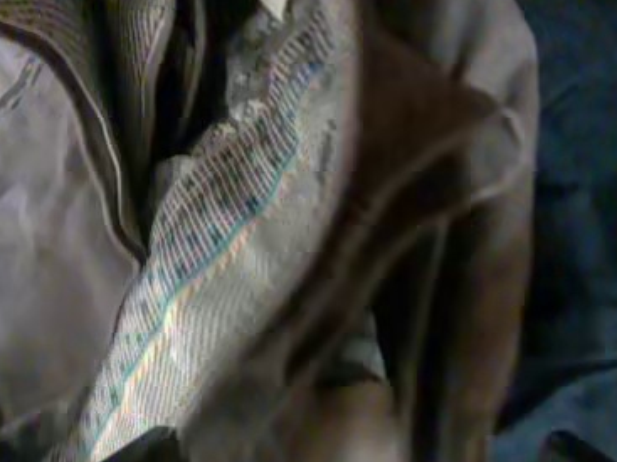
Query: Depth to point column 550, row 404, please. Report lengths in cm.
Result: About 15.8cm
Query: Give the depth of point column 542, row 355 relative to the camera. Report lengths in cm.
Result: About 15.5cm
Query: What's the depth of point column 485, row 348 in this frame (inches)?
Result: About 5.2in
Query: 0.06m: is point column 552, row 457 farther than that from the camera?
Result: Yes
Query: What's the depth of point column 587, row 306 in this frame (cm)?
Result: About 14.8cm
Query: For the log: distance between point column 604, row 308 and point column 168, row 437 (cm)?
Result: About 12.1cm
